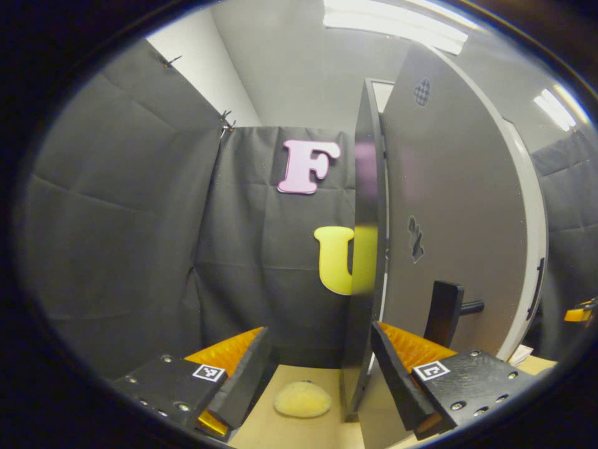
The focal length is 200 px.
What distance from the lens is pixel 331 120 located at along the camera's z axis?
7.910 ft

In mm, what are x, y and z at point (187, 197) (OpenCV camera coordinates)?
(-502, -136, 792)

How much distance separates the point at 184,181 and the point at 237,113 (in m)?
1.516

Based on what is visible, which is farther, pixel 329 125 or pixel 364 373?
pixel 329 125

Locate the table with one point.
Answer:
(283, 430)

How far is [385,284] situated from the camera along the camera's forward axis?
0.330 meters

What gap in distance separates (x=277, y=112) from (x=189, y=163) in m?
2.113

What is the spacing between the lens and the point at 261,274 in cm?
84.1

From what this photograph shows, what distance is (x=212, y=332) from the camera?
746mm

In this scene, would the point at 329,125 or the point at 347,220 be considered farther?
the point at 329,125

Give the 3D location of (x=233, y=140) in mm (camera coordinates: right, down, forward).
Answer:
(-392, -554, 1029)

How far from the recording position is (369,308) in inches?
13.27

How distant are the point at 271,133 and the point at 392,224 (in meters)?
0.981

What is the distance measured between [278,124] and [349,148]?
2.141 m

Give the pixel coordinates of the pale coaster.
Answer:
(302, 399)

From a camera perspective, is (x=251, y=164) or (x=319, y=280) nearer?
(x=319, y=280)

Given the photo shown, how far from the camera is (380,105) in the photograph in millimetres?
372

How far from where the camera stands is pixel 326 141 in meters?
1.021

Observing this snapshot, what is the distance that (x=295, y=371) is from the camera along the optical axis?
70.8 cm
